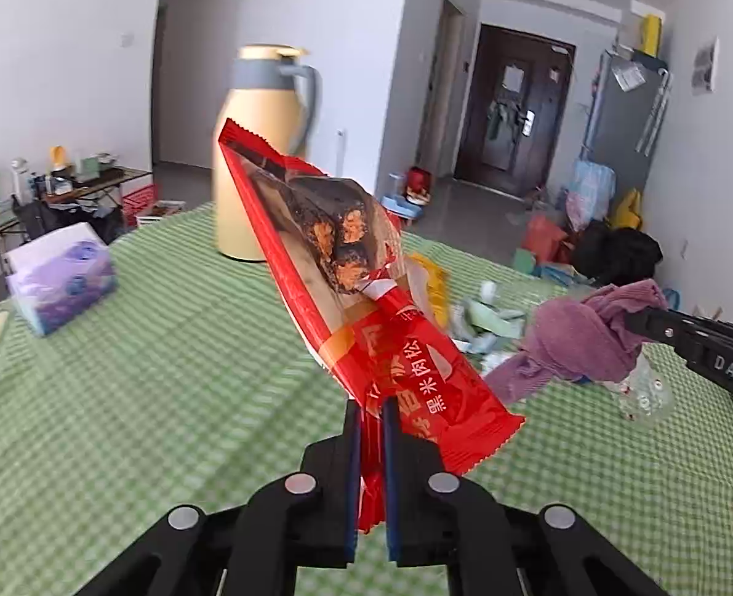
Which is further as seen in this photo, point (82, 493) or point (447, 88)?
point (447, 88)

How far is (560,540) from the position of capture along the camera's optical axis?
5.2cm

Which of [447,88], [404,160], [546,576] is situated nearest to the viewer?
[546,576]

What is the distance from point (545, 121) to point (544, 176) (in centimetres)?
71.5

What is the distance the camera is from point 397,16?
7.108ft

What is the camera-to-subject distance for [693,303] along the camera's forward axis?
1.19 m

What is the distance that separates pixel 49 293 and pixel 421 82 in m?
3.30

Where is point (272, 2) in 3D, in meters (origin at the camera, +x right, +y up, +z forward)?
(-0.808, 2.547, 2.459)

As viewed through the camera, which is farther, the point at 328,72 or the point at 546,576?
the point at 328,72

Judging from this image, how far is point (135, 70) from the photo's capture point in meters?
1.91

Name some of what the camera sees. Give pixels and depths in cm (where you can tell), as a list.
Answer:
- green checked table [159,369]: 32.2 cm
- tissue box [60,277]: 33.5 cm
- red snack wrapper [368,320]

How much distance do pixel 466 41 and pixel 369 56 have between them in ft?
6.88

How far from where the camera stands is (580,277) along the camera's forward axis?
67.81 inches

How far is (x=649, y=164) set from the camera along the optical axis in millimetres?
2226

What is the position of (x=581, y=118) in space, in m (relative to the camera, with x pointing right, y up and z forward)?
(2.604, 2.228, 3.729)

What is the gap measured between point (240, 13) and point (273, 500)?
3846 millimetres

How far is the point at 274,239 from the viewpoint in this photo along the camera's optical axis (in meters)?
0.12

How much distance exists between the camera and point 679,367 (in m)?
0.43
